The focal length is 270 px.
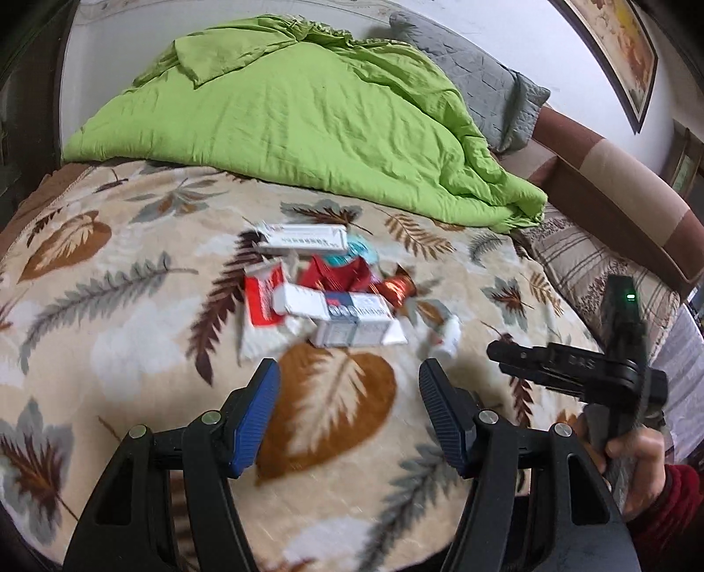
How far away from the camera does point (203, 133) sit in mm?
386

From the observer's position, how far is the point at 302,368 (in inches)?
9.19

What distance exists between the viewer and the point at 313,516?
0.14 meters

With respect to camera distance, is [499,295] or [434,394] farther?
[499,295]

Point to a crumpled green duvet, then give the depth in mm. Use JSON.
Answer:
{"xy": [307, 115], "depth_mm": 472}

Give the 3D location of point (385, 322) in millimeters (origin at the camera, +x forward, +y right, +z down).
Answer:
(267, 34, 29)

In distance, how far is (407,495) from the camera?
17.4 cm

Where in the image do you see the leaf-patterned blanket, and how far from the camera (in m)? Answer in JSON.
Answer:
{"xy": [131, 343], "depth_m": 0.180}

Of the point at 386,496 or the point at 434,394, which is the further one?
the point at 386,496

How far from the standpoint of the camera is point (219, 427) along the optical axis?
70 millimetres

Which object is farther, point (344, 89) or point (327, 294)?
point (344, 89)

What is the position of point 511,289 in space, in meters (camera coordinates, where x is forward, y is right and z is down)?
(0.487, 0.330, -0.009)

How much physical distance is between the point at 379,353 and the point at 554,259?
652 mm

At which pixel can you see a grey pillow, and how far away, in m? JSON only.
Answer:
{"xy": [483, 88], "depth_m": 0.649}

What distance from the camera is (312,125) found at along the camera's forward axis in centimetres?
48.2

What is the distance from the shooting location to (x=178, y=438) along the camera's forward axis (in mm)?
65

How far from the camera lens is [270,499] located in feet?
0.47

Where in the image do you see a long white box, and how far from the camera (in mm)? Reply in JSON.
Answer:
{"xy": [303, 240], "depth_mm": 326}

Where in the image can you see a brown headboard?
(616, 175)

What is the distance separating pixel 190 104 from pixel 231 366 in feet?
1.65

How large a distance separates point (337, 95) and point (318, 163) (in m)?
0.21

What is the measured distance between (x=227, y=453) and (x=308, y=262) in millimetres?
279

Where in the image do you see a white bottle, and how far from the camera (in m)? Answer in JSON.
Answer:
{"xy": [448, 341], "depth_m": 0.282}
